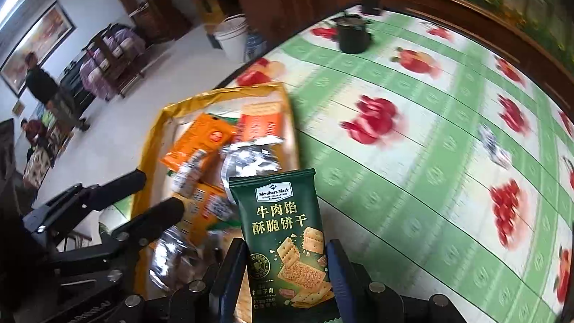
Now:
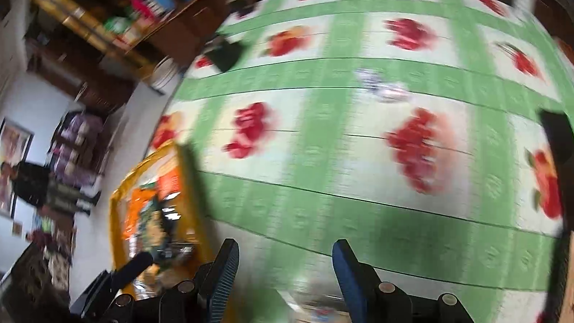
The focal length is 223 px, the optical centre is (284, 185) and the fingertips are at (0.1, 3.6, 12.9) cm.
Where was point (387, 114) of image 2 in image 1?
[494, 172]
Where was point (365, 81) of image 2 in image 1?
[487, 137]
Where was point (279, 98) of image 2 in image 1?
[409, 108]
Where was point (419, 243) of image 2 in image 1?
[492, 285]
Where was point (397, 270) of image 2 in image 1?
[474, 302]
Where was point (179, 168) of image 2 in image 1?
[281, 117]
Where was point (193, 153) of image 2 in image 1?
[297, 111]
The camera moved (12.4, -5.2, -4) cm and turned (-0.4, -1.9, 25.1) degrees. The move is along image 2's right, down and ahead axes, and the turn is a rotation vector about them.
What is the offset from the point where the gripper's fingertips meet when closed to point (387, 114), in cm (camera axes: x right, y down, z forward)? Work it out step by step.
Same point in image 1: (494, 172)
Lens distortion: too large to triangulate
Estimated depth ≈ 21.8 cm
Right of the camera ≈ 11.4 cm
Down from the camera ≈ -7.8 cm
Offset = (right, down, depth) − fingertips = (11.4, -7.8, 21.8) − (0.1, 3.6, 12.9) = (11.3, -11.4, 8.9) cm
Would closing now pinch that exact spot? no
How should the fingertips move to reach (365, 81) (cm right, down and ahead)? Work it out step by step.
Same point in image 1: (487, 137)
Lens distortion: too large to triangulate
Estimated depth ≈ 22.7 cm
Right of the camera ≈ 9.4 cm
Down from the camera ≈ -12.1 cm
Offset = (right, down, depth) − fingertips = (9.4, -12.1, 22.7) − (0.1, 3.6, 12.9) = (9.3, -15.7, 9.8) cm
Would closing now pinch that exact spot? no
